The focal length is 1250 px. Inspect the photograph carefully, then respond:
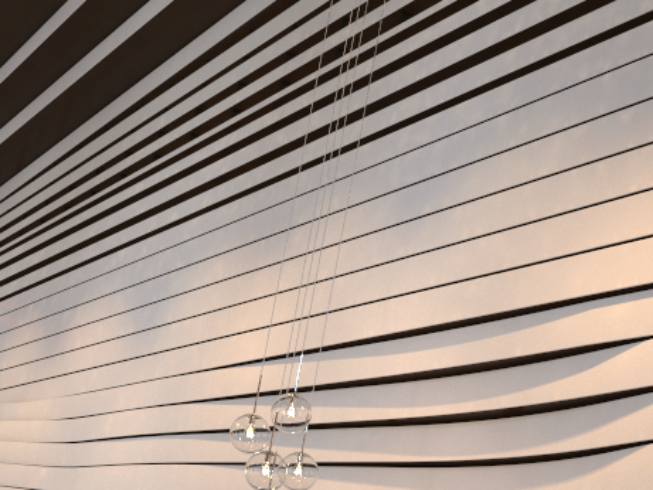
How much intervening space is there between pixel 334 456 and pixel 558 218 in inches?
69.0

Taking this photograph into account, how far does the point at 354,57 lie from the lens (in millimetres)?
6904

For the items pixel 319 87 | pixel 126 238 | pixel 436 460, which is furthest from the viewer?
pixel 126 238

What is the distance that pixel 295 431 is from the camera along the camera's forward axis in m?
5.08

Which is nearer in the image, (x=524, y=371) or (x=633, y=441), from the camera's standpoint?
(x=633, y=441)

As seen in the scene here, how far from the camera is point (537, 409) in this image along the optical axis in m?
5.04

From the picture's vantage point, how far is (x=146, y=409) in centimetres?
765

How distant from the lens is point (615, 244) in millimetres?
4725

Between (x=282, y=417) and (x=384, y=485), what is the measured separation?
0.99 metres

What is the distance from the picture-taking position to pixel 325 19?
7.44m

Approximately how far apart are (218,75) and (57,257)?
7.96 ft

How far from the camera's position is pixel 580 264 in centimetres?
482

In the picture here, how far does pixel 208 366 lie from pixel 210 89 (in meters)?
2.25

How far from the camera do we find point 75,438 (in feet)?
27.9

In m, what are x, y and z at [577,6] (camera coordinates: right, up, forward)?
(0.99, 0.93, 5.40)

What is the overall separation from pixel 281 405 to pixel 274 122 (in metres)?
2.69

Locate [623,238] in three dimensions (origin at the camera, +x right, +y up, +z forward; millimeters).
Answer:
(1048, 8, 4673)

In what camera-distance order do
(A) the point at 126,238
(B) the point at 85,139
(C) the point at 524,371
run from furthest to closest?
(B) the point at 85,139 → (A) the point at 126,238 → (C) the point at 524,371

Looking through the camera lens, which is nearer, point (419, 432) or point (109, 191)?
point (419, 432)

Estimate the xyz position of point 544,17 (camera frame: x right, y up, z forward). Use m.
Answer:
(0.88, 0.91, 5.52)

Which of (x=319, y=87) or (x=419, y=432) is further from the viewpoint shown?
(x=319, y=87)

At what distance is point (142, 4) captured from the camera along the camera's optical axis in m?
9.07

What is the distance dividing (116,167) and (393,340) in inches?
177
